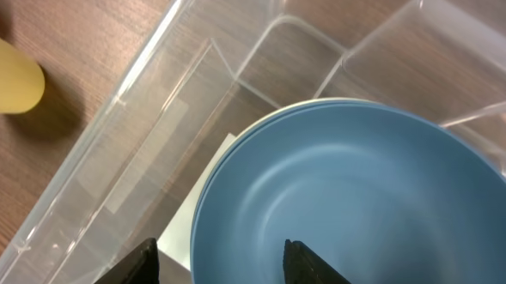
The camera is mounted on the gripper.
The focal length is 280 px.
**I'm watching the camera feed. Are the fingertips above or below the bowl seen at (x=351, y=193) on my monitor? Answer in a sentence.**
In the photo, the fingertips are below the bowl seen at (x=351, y=193).

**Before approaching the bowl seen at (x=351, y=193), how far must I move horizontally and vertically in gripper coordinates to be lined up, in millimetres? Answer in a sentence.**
Go 97 mm to the right and 51 mm down.

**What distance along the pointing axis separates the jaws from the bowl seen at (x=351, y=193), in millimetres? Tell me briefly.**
Roughly 115 mm.

